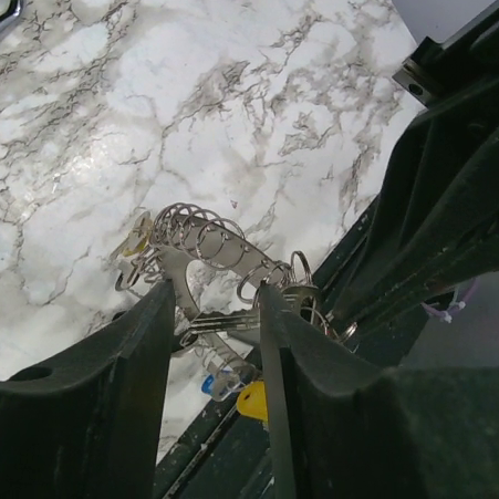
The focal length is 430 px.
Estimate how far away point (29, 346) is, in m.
0.297
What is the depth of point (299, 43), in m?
0.486
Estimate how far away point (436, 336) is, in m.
0.523
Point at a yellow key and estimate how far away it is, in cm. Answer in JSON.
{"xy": [252, 398], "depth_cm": 24.0}
